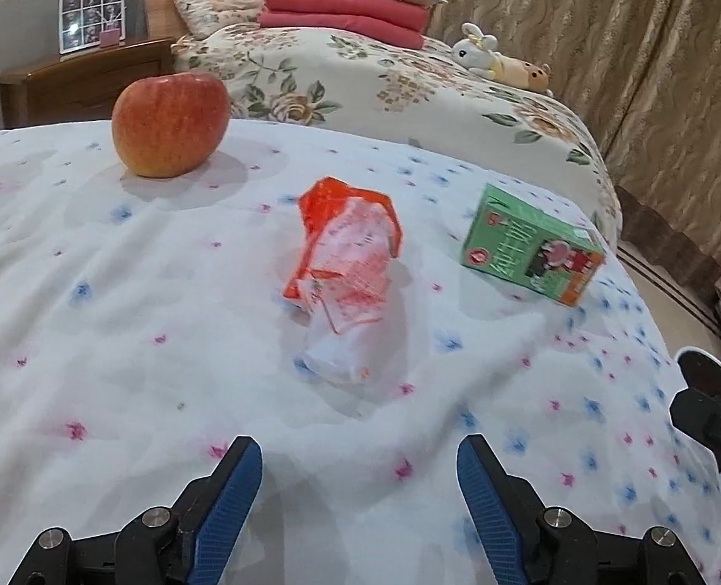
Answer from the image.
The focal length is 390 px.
[INFO] the spot at (670, 317) z distance from camera: 132.7 cm
[INFO] the spot at (319, 8) camera range: 104.8 cm
[INFO] the spot at (583, 537) depth value: 5.9 cm
[INFO] viewer distance to the spot at (20, 342): 13.0 cm
